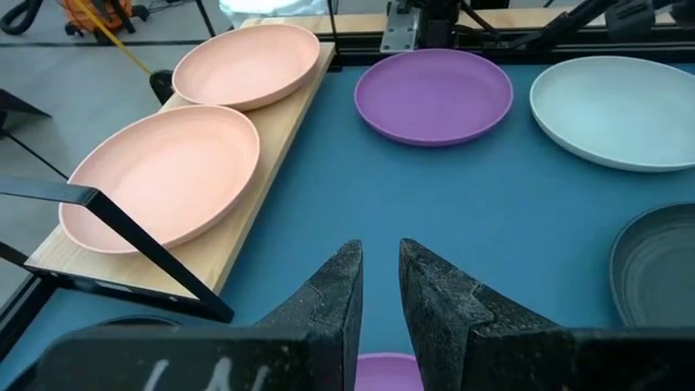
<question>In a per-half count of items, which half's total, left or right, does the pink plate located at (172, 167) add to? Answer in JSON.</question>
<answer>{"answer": "left"}</answer>
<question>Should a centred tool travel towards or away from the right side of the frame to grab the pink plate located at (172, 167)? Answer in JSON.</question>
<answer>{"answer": "away from"}</answer>
